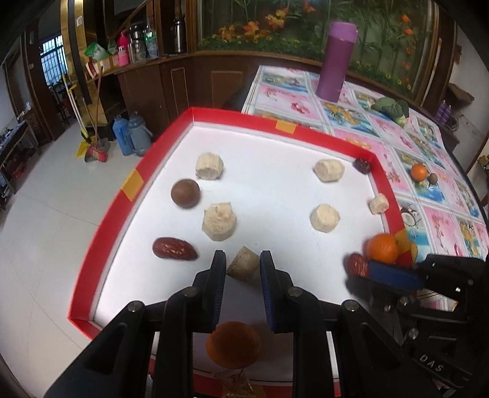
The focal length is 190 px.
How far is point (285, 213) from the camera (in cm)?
16.5
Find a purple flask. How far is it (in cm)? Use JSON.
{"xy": [330, 68], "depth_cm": 31.7}
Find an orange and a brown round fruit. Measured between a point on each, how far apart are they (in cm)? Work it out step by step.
Orange: pixel (233, 346), depth ≈ 8.2 cm
Brown round fruit: pixel (185, 191), depth ≈ 14.5 cm
Gap in the image plane ≈ 9.7 cm
Depth gap = 14.5 − 8.2 = 6.3 cm
Total distance = √(gap in the image plane² + depth gap²) = √(9.7² + 6.3²) = 11.6 cm
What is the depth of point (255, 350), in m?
0.084
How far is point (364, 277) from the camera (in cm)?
11.2
